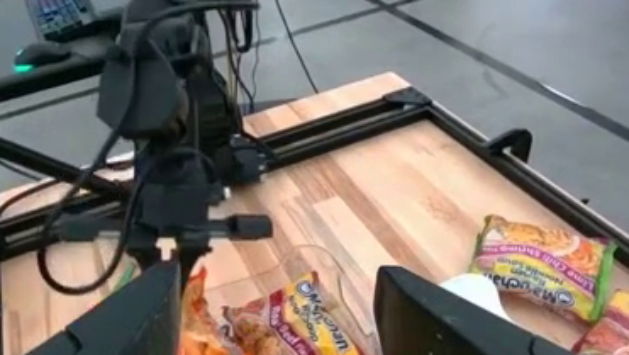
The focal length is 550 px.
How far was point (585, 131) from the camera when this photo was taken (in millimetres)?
2467

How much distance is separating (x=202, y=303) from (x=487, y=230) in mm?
365

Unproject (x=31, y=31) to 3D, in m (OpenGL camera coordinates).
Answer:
(-0.700, 0.363, -1.286)

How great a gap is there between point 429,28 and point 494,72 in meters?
0.615

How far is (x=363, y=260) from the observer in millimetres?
727

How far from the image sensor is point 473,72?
292.0cm

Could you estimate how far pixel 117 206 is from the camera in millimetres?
804

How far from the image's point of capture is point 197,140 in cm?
48.7

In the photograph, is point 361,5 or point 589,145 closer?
point 589,145

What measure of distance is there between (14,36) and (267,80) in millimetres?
1779

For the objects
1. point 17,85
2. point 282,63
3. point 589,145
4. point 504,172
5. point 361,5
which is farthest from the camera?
point 361,5

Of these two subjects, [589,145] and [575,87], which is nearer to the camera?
[589,145]

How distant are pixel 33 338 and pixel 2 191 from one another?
372 millimetres

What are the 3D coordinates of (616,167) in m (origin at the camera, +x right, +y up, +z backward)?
(1.118, 0.035, -2.263)

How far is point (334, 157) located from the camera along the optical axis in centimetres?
91.0

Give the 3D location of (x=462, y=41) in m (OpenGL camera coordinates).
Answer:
(0.793, 0.742, -3.210)

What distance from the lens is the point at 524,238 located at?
2.246 feet

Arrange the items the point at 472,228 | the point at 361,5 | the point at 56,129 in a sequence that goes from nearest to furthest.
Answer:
the point at 472,228 → the point at 56,129 → the point at 361,5

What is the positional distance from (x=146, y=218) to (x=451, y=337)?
398 millimetres

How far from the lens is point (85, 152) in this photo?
2473mm

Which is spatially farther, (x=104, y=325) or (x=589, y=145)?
(x=589, y=145)

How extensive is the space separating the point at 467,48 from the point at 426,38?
24.7cm

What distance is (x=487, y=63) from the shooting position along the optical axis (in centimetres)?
297.5
